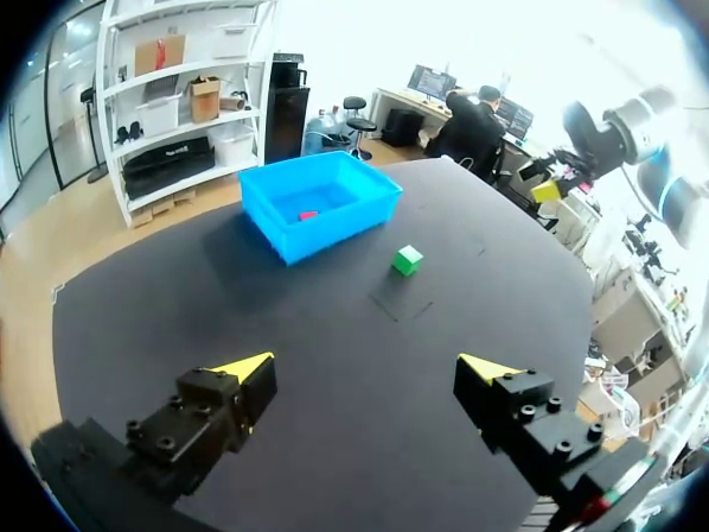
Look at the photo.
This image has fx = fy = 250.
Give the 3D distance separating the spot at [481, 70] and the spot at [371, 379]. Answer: approx. 11.9 ft
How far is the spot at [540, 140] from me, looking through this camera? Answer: approx. 6.7 ft
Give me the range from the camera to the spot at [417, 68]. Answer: approx. 7.2 ft
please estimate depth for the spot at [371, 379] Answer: approx. 0.8 ft
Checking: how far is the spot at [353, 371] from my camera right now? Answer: approx. 0.8 ft
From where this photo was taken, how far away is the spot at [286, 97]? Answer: approx. 5.1 ft
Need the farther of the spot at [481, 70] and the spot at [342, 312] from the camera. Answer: the spot at [481, 70]
